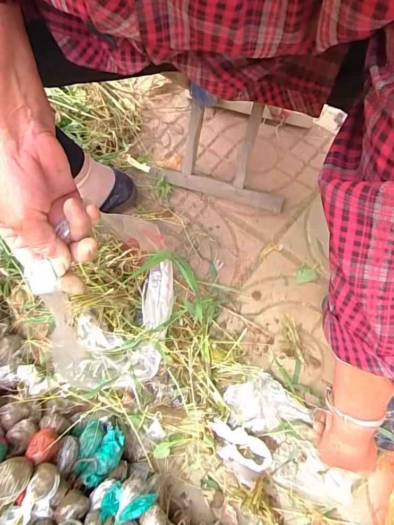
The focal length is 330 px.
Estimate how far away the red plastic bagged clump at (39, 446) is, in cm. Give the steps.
Edges: (41, 429), (41, 463)
Real size ≈ 4.7 cm
Size in pixels = 463 - 429 = 34 px
Distance = focal length * real size / size in pixels = 330 * 4.7 / 34 = 45.6 cm
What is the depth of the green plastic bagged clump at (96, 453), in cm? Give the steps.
Edges: (97, 418), (88, 489)
Real size ≈ 10.6 cm
Size in pixels = sqrt((97 - 88)^2 + (489 - 418)^2) = 72 px
Distance = focal length * real size / size in pixels = 330 * 10.6 / 72 = 48.6 cm
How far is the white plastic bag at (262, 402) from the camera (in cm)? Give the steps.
Edges: (230, 416), (312, 416)
Real size ≈ 13.0 cm
Size in pixels = 312 - 230 = 82 px
Distance = focal length * real size / size in pixels = 330 * 13.0 / 82 = 52.3 cm
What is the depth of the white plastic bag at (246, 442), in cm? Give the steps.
Edges: (212, 430), (271, 454)
Real size ≈ 9.7 cm
Size in pixels = sqrt((271 - 212)^2 + (454 - 430)^2) = 64 px
Distance = focal length * real size / size in pixels = 330 * 9.7 / 64 = 50.0 cm
